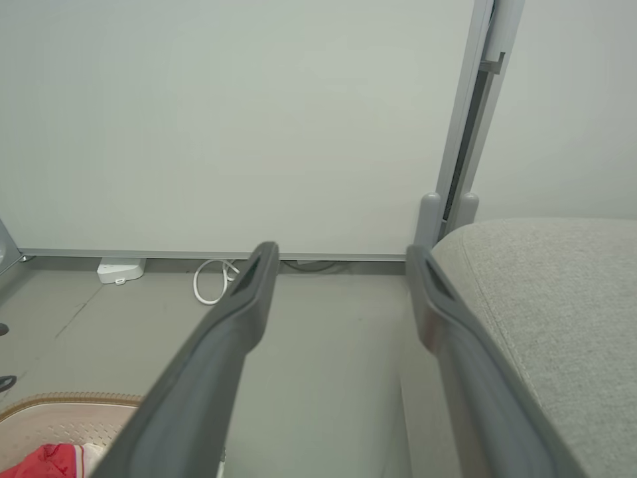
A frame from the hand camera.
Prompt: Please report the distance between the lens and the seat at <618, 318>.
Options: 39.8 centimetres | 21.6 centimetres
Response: 21.6 centimetres

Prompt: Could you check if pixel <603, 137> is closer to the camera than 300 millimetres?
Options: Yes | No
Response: No

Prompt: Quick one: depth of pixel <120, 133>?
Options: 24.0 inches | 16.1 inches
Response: 24.0 inches

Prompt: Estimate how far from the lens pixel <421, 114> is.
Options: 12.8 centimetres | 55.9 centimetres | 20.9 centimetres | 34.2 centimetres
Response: 55.9 centimetres

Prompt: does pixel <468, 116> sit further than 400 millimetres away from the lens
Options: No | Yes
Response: Yes

